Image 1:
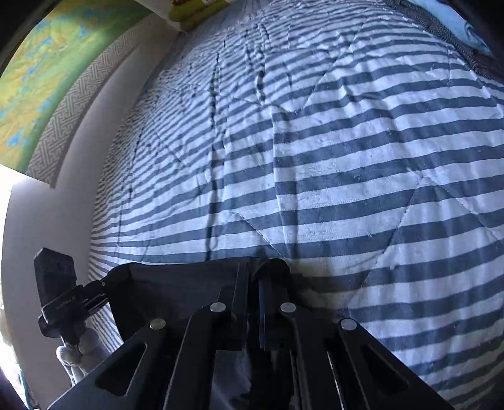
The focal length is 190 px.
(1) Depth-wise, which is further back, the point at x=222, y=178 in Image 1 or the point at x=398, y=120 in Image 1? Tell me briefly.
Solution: The farther one is the point at x=222, y=178 in Image 1.
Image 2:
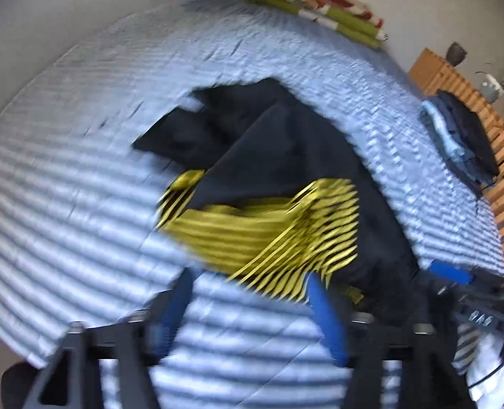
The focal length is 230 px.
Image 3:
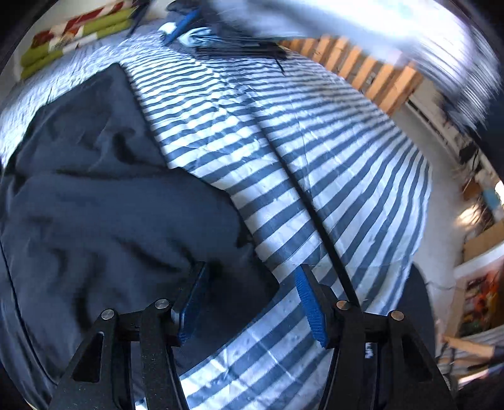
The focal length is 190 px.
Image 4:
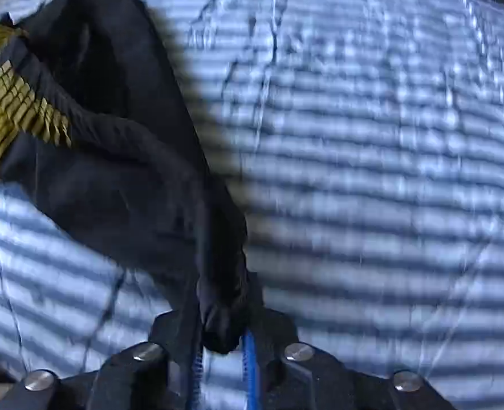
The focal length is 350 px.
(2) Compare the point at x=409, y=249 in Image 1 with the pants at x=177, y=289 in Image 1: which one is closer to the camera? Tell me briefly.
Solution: The closer one is the point at x=409, y=249 in Image 1.
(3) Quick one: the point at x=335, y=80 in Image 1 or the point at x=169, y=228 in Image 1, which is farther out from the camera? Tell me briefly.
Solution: The point at x=169, y=228 in Image 1 is more distant.
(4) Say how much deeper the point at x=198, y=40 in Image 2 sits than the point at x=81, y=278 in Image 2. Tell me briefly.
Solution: My estimate is 26.2 centimeters.
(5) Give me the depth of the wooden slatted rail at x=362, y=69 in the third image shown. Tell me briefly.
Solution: The wooden slatted rail at x=362, y=69 in the third image shown sits about 40.5 centimeters away.
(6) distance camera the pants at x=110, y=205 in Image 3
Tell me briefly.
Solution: Estimated at 12.7 centimeters.
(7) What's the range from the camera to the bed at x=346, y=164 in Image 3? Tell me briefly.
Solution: Approximately 24.2 centimeters.
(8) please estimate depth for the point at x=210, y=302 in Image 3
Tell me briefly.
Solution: Roughly 12.1 centimeters from the viewpoint.
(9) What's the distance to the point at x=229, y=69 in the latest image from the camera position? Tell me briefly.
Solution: Close to 28.1 centimeters.
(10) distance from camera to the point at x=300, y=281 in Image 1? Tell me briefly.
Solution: Maybe 12.0 centimeters.
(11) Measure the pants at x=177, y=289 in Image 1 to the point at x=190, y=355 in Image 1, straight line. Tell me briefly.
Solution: About 13.5 centimeters apart.
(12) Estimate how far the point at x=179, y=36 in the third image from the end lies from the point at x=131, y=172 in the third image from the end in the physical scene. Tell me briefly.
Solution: That's roughly 41.7 centimeters.
